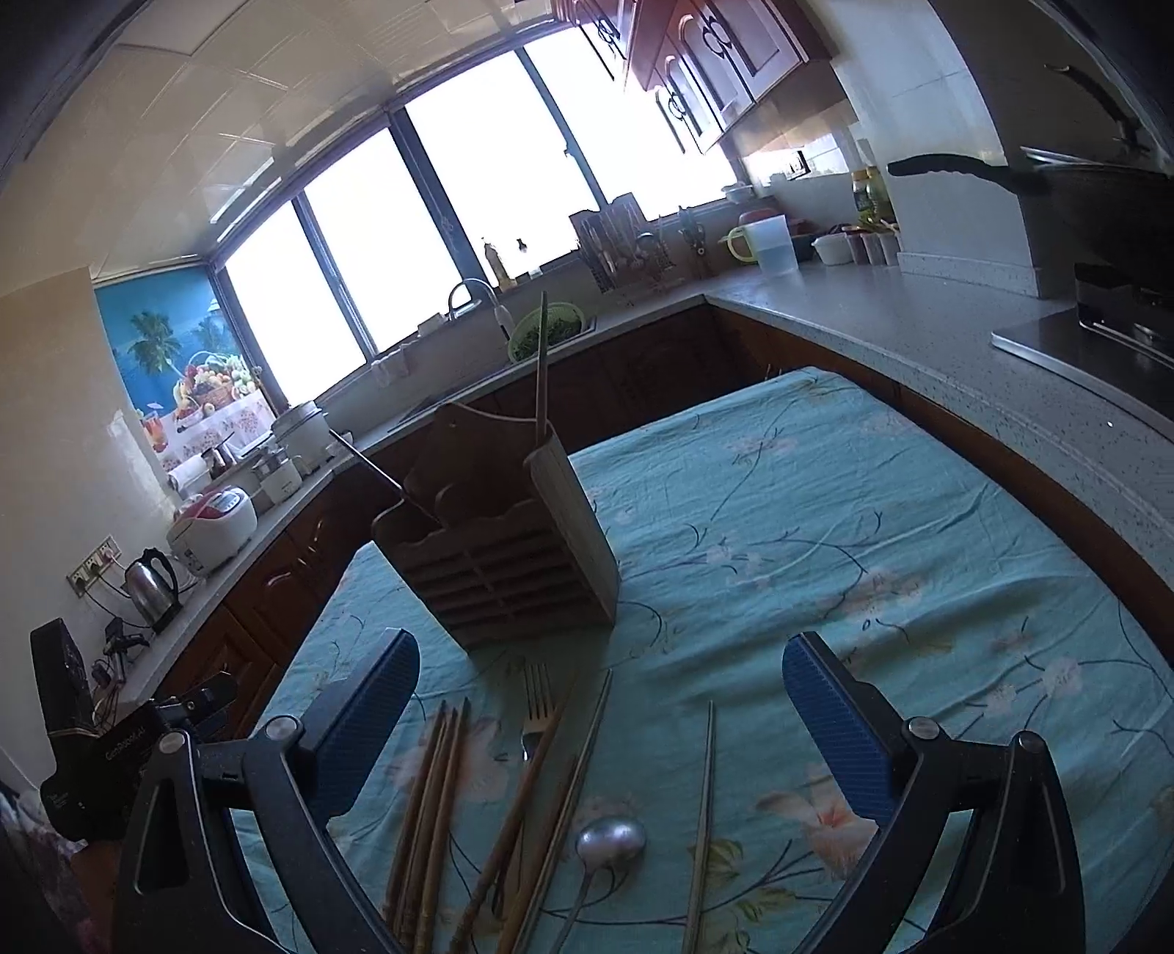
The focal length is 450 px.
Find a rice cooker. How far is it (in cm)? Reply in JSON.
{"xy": [210, 531], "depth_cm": 95.4}
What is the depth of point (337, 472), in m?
1.456
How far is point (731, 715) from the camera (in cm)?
21.9
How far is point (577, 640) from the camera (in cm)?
32.4
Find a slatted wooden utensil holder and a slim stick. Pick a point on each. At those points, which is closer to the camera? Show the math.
Slatted wooden utensil holder: pixel (519, 558), depth: about 30.0 cm
Slim stick: pixel (511, 823), depth: about 20.3 cm
Comparison: 20.3 < 30.0
Answer: slim stick
